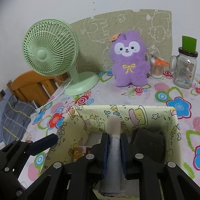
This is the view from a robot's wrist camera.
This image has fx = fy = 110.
Find the distance between the spot at pixel (128, 58) and the camera. Answer in millimeters. Roughly is fine.
327 mm
Find the depth of the paper-covered box @ (174, 122). Answer in millimeters. Roughly is fine.
123 mm
Estimate the camera's range to the spot at pixel (113, 109). Answer in millimeters. Roughly is fine.
181 mm
